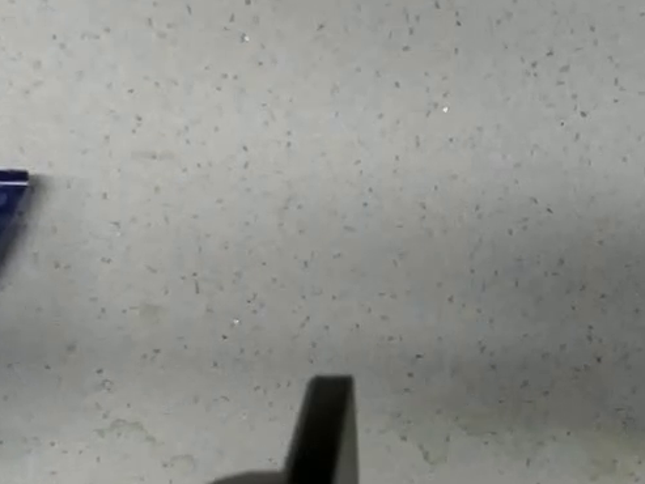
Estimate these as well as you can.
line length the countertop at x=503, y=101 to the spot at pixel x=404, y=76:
4.5 cm.
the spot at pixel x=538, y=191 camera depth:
43.1 cm.
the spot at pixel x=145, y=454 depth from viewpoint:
46.7 cm.
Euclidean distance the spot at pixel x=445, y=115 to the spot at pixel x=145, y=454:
21.5 cm.
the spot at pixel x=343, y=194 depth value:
43.1 cm.
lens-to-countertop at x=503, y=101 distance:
41.9 cm.
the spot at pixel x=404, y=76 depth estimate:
41.6 cm.
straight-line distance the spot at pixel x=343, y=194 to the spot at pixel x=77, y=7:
13.2 cm.
